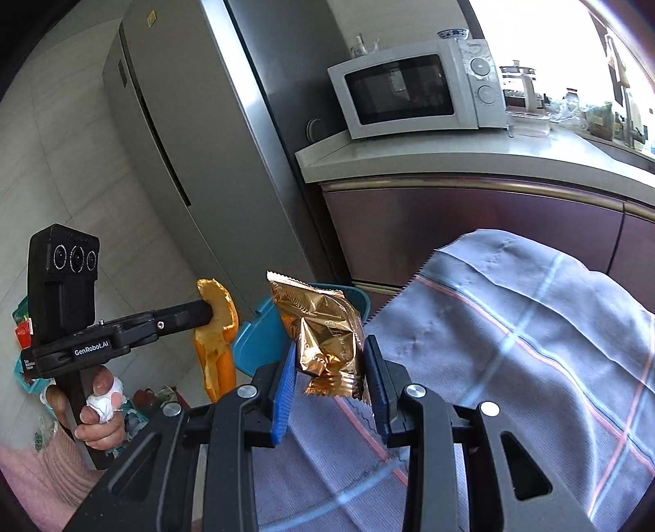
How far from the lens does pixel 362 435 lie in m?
0.161

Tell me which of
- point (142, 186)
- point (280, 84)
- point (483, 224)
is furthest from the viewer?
point (142, 186)

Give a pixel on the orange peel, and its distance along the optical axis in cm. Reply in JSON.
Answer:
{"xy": [217, 326], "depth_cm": 16.9}

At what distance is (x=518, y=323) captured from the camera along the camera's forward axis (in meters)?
0.174

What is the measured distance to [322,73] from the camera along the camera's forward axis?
0.577 meters

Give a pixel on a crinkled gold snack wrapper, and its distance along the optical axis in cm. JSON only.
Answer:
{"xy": [323, 326], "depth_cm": 11.7}

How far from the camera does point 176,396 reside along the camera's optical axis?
1143 mm

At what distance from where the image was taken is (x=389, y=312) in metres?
0.247

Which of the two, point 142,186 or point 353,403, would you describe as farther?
point 142,186

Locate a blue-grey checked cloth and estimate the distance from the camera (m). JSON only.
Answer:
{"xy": [531, 347], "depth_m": 0.152}

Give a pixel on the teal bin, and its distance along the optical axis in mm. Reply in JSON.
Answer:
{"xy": [262, 340], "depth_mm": 412}

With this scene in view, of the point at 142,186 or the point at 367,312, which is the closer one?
the point at 367,312

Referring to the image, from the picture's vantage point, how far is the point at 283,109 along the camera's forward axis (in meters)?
0.501

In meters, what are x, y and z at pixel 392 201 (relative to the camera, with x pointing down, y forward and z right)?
(-0.172, 0.502, 0.134)

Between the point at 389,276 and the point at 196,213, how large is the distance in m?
0.717

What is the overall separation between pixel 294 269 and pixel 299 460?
59.3 centimetres

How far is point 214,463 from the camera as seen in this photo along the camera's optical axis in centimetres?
4.4

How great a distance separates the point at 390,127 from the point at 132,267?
131.6 centimetres

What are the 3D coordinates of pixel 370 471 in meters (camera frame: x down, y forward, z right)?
(0.133, 0.139, 0.029)

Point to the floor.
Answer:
[51, 184]

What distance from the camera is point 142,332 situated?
0.420ft

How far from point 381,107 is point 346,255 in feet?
1.406

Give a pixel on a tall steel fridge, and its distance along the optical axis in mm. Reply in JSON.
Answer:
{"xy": [184, 143], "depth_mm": 578}
